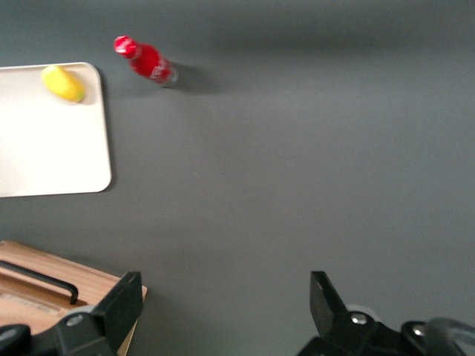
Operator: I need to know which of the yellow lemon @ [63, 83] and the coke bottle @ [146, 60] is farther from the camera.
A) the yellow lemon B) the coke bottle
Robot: A
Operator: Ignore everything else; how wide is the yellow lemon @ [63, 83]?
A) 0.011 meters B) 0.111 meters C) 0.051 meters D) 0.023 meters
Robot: C
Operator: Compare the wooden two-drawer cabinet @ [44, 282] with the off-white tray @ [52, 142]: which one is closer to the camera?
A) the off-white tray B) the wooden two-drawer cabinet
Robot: B
